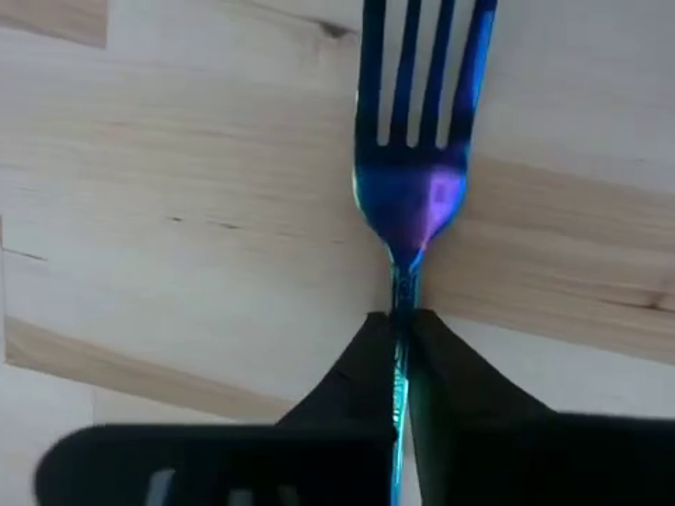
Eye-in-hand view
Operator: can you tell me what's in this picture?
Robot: a shiny blue and purple fork is held between dark gripper fingers above a light wooden surface.
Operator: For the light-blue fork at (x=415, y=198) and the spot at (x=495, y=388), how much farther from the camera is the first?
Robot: roughly 0.024 m
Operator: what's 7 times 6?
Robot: 7 times 6 is 42.
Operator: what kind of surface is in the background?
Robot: a light wooden surface
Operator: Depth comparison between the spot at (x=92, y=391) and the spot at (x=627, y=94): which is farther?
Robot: the spot at (x=92, y=391)
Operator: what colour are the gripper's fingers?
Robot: black
